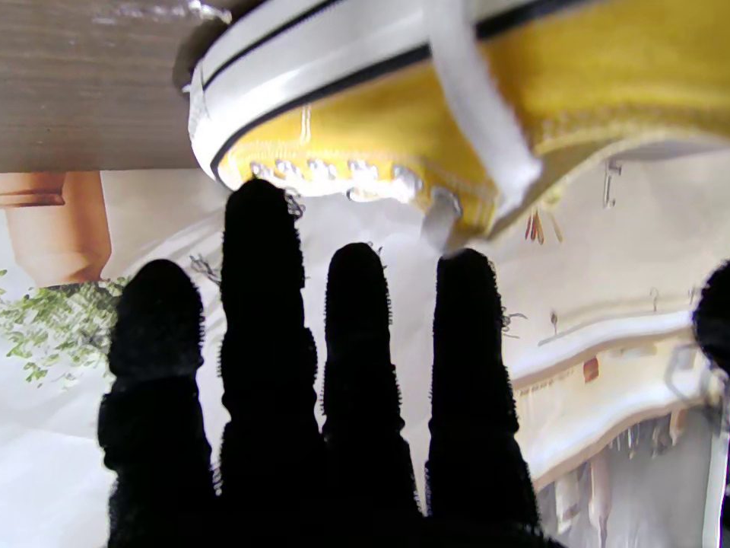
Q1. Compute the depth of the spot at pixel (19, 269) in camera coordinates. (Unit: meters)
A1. About 0.356 meters from the camera.

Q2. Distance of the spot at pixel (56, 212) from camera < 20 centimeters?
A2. No.

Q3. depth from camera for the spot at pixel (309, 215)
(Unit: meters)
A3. I'd estimate 0.551 meters.

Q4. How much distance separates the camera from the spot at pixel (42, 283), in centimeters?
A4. The depth is 36.9 centimeters.

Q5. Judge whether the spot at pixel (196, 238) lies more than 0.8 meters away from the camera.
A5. No.

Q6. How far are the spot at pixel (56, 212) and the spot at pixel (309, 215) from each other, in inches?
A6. Roughly 11.3 inches in a straight line.

